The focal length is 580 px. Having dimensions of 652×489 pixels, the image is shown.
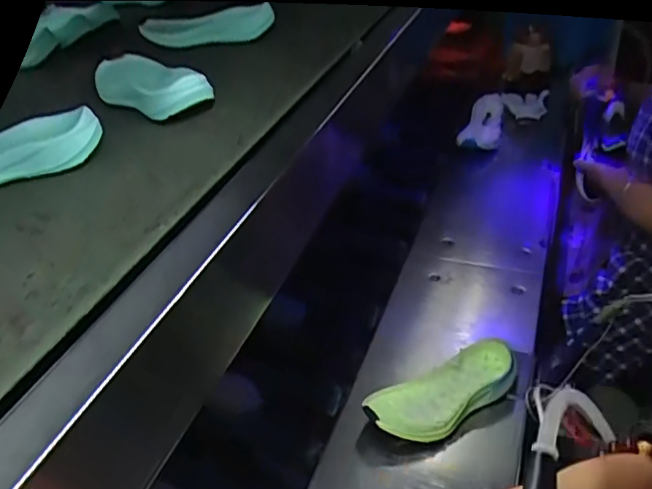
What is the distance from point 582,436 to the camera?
817 millimetres

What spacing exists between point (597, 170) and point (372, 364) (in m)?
0.557

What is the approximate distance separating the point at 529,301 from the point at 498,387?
24.7 cm

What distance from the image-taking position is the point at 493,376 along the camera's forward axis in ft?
2.643

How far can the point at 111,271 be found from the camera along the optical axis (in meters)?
0.416

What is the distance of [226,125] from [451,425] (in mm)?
469

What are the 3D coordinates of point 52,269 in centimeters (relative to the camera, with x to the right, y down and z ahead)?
(-20.1, 1.9, 42.7)

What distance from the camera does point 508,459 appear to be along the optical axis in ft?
2.532

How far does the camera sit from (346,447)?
774 mm

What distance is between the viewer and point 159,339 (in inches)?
33.32

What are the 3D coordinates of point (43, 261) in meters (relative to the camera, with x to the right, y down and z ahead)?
(-0.213, 0.013, 0.437)

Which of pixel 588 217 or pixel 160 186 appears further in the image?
pixel 588 217

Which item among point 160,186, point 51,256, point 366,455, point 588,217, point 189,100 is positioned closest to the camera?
point 51,256

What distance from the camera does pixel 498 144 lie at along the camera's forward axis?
1363mm

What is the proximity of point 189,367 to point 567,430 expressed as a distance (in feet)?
1.818

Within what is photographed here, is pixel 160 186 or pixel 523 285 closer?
pixel 160 186

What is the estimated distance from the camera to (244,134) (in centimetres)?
58.8

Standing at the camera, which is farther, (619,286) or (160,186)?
(619,286)

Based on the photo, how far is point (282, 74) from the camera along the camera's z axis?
2.986 feet

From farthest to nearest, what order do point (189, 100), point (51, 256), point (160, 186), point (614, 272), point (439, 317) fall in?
point (614, 272), point (439, 317), point (189, 100), point (160, 186), point (51, 256)

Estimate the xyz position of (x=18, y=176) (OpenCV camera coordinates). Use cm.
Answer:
(-29.7, -6.5, 55.9)

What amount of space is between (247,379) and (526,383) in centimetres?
40.6

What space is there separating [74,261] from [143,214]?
70mm
